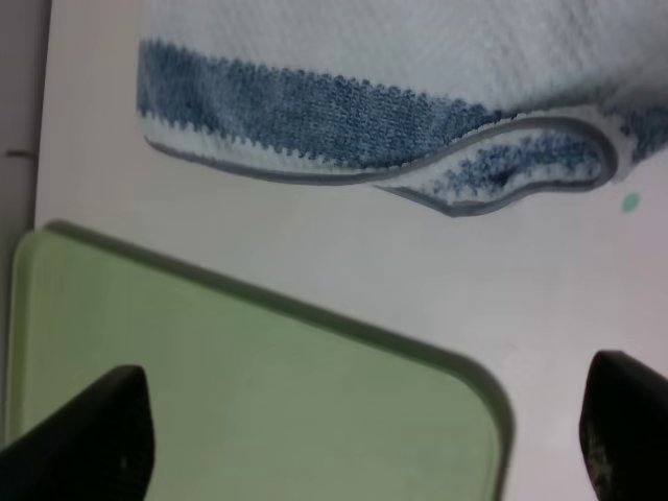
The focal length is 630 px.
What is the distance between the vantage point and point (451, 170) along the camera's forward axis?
276 millimetres

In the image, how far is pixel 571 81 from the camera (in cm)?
26.9

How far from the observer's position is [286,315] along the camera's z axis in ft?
1.215

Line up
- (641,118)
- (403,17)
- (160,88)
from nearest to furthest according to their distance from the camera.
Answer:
1. (641,118)
2. (403,17)
3. (160,88)

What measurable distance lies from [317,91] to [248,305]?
13.5cm

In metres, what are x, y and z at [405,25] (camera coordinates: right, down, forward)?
(0.034, -0.104, 0.302)

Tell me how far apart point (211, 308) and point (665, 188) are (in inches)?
10.25

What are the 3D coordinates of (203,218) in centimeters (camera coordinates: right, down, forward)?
(-8.1, -1.7, 39.6)

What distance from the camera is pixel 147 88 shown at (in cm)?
40.0

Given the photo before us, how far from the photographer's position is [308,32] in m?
0.331

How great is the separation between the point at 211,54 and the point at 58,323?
24.8 centimetres

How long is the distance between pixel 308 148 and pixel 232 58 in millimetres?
73

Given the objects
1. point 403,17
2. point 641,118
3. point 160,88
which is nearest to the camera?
point 641,118

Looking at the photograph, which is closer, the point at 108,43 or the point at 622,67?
the point at 622,67

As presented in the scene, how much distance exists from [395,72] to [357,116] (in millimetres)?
28

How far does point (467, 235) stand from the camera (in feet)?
1.031

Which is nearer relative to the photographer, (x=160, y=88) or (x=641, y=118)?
(x=641, y=118)

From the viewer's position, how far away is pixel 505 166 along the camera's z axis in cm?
26.5

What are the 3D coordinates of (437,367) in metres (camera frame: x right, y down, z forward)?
(0.054, 0.063, 0.327)

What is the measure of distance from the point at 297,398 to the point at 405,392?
0.070m

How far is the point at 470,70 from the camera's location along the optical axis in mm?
286

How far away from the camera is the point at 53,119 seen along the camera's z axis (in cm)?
46.1

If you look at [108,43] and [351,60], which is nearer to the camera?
[351,60]
